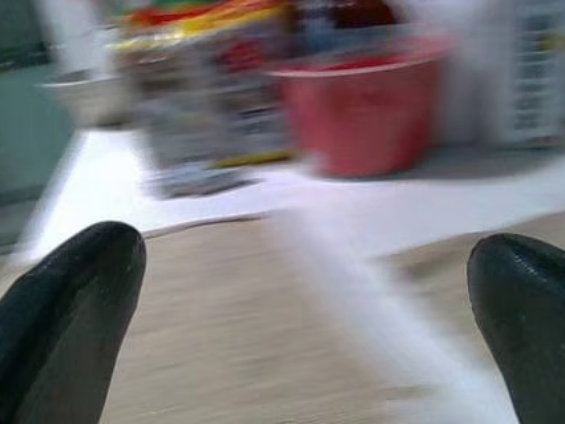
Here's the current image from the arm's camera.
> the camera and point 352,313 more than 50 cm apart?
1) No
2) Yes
1
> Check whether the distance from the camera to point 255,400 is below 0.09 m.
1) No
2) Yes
1
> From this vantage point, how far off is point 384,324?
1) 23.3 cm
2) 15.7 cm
1
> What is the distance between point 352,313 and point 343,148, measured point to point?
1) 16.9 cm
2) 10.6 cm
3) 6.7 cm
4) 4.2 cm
1
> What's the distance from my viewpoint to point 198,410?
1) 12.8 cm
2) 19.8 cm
2
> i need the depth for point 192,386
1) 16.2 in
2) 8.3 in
2
